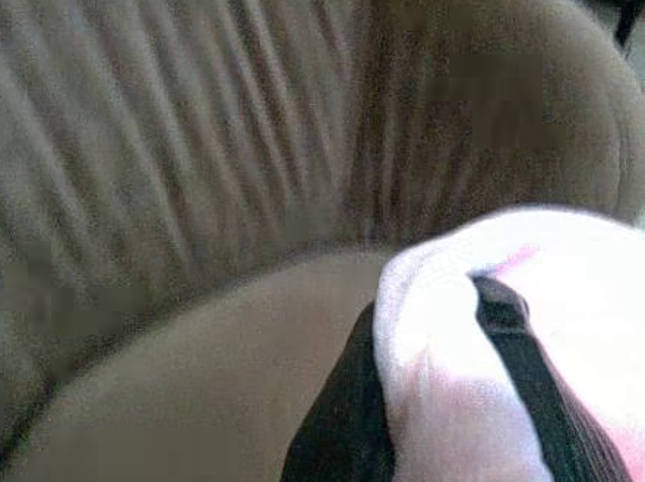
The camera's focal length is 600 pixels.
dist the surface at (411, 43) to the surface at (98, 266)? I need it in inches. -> 13.6 inches
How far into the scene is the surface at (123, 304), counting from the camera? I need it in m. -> 0.525 metres
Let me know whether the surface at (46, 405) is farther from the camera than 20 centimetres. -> yes
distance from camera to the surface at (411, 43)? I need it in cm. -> 57.1 centimetres
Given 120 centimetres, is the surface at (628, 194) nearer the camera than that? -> yes
